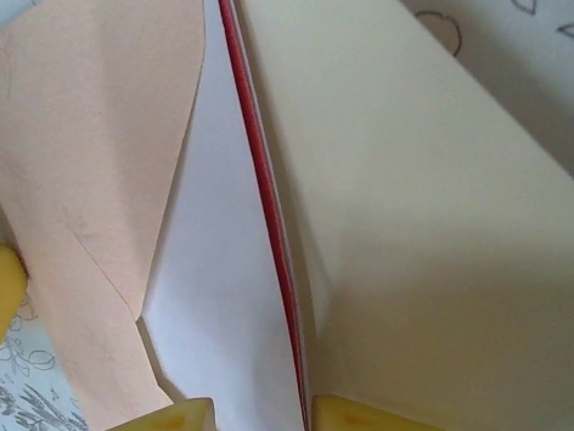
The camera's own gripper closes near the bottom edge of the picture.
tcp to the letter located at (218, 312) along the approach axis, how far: About 19 mm along the axis.
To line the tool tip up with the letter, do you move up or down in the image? Go up to aim at the letter.
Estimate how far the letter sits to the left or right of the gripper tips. Close to 10 mm to the left.
